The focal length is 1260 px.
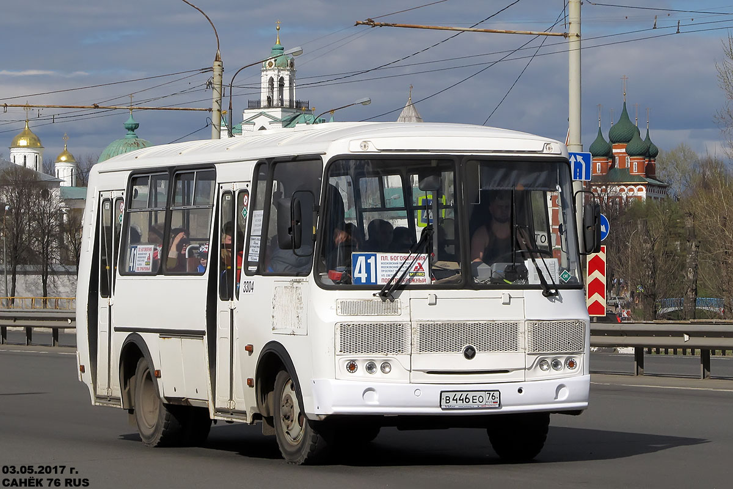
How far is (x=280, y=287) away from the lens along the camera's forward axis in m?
10.1

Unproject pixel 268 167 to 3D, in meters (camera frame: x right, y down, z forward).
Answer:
(-0.82, -0.65, 10.59)

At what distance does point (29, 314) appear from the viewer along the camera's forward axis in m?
33.8

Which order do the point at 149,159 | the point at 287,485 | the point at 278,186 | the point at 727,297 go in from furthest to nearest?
the point at 727,297 > the point at 149,159 > the point at 278,186 > the point at 287,485

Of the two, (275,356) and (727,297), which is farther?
(727,297)

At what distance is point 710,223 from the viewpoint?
50.2 metres

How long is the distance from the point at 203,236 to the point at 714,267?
42859mm

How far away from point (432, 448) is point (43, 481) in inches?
145

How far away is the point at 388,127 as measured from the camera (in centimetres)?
1022

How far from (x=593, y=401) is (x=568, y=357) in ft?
22.0

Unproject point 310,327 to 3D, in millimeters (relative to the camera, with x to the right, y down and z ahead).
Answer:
(-421, 629, 9500)

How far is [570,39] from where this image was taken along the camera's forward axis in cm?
2167

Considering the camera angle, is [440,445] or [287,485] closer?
[287,485]

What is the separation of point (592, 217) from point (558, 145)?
2.13 feet

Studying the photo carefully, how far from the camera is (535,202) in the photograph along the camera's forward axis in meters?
10.0

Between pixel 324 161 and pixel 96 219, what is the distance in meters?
4.36

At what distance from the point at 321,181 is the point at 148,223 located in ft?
10.6

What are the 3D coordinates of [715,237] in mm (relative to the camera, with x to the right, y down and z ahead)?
(13878, -279, 50094)

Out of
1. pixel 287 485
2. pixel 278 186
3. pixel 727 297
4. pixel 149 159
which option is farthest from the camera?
pixel 727 297

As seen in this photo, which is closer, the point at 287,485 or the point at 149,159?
the point at 287,485

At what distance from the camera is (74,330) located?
43594 millimetres

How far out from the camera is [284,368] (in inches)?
396

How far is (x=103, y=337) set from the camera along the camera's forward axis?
510 inches
